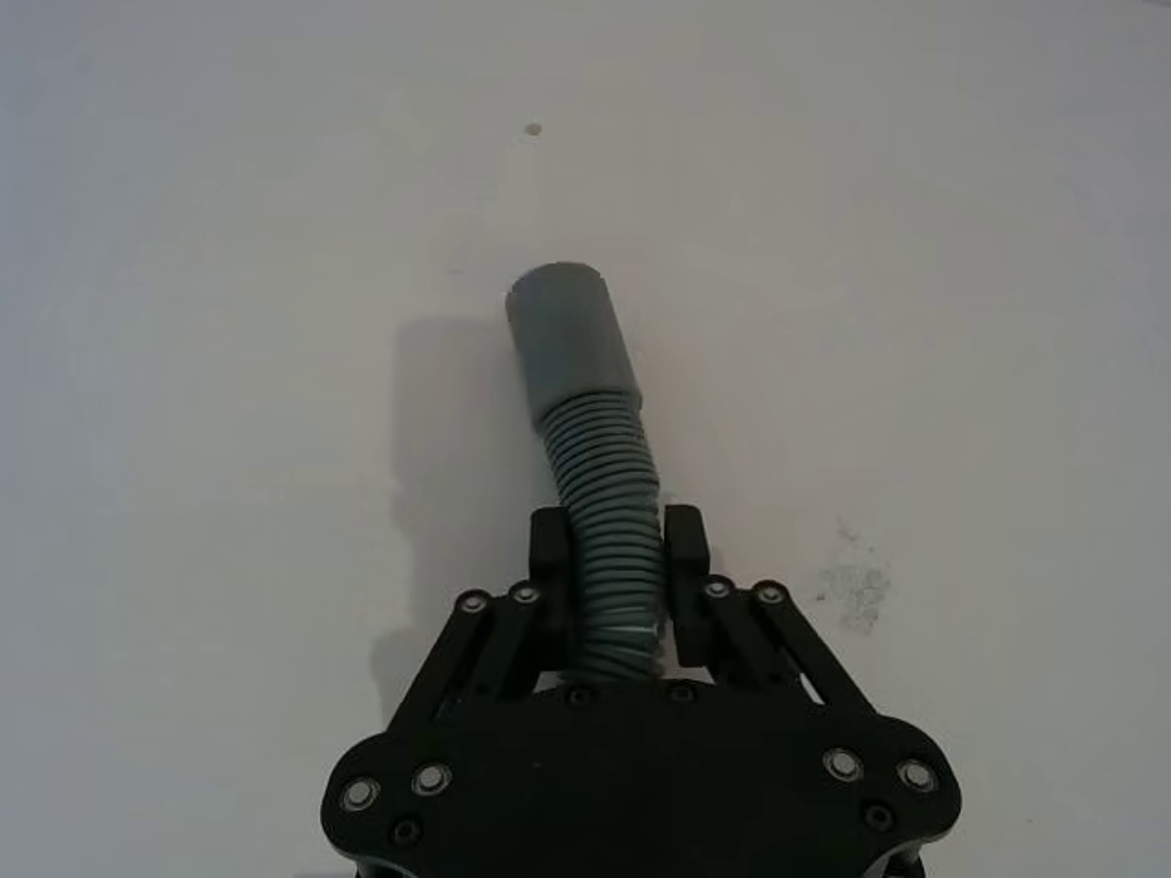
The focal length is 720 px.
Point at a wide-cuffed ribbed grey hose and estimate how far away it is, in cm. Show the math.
Position in the image: (590, 441)
Edge pixels: (555, 479), (654, 462)
Apparent span = √((654 - 555)² + (479 - 462)²) = 100 px
True span ≈ 2.4 cm
Depth = focal length × true span / apparent span = 720 × 2.4 / 100 = 17.3 cm
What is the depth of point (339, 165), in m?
0.226
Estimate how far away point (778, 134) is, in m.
0.225
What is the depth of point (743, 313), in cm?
20.5
